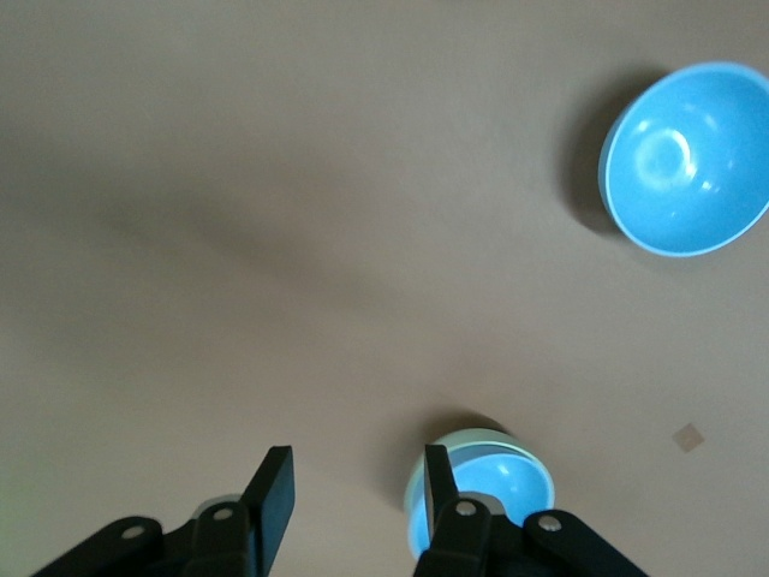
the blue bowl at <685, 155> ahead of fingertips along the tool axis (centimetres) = 22.7
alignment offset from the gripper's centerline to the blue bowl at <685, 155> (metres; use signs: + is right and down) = 0.252, -0.156
